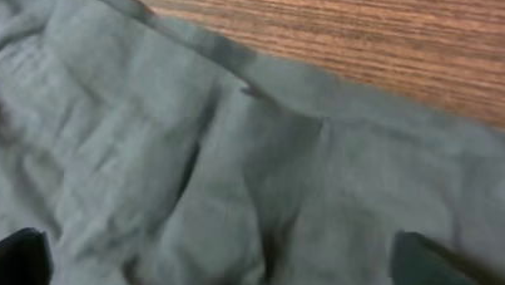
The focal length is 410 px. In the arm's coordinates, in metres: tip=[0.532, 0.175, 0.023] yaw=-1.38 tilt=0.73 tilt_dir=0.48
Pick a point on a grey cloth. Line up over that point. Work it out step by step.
Grey cloth: at (219, 175)
Spot straight below the gripper: (246, 240)
Offset right in the picture ≈ -0.008 m
Offset up in the picture ≈ 0.020 m
Picture right, in the arm's axes = (cos(yaw), sin(yaw)) = (cos(-1.38), sin(-1.38)) = (0.190, -0.982)
Picture up, in the arm's axes = (-sin(yaw), cos(yaw)) = (0.982, 0.190)
Move = offset right × picture right + offset up × picture up = -0.008 × (0.190, -0.982) + 0.020 × (0.982, 0.190) = (0.018, 0.012) m
Goal = tip + move = (0.532, 0.175) + (0.018, 0.012) = (0.550, 0.187) m
Distance to move = √(0.018² + 0.012²) = 0.022 m
Lined up before the move (within 0.02 m)? 0.022 ≥ 0.02, so no
